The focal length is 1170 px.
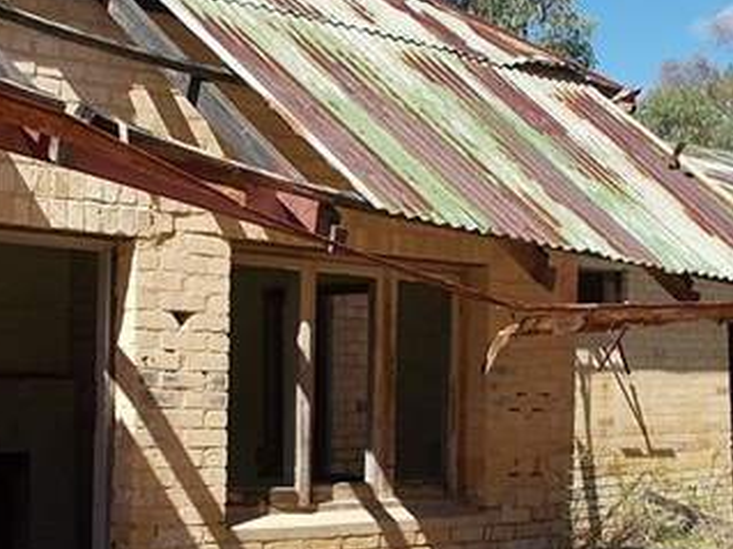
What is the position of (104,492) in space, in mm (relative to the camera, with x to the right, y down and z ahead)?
(-1283, 1069, 5626)

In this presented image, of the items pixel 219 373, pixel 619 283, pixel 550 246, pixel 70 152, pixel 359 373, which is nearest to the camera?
pixel 70 152

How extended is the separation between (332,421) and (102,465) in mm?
1978

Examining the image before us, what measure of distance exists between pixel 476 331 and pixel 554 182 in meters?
1.72

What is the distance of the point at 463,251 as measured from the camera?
714 cm

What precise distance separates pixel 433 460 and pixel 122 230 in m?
2.81

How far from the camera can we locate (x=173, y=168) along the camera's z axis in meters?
3.67

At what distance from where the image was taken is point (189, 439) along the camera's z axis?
579 centimetres

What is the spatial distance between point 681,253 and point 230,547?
2669mm

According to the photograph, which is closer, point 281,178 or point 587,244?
point 281,178

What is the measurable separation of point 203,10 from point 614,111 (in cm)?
358

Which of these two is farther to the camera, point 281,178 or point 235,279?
point 235,279

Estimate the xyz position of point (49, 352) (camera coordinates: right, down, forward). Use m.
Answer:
(-2.64, 0.65, 9.58)

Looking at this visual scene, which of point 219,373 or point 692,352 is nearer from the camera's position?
point 219,373

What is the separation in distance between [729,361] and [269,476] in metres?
8.05

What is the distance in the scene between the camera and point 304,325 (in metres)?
6.48

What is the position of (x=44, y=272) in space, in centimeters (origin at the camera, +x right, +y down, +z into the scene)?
(-271, -2, 972)

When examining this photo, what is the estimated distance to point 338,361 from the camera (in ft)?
25.2

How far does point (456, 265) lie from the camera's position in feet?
23.5

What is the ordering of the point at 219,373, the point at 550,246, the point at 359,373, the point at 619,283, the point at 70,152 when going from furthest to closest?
the point at 619,283 > the point at 359,373 > the point at 219,373 > the point at 550,246 > the point at 70,152

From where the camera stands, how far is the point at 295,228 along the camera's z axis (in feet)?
13.1

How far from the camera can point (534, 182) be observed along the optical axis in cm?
570

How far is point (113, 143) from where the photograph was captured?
346cm
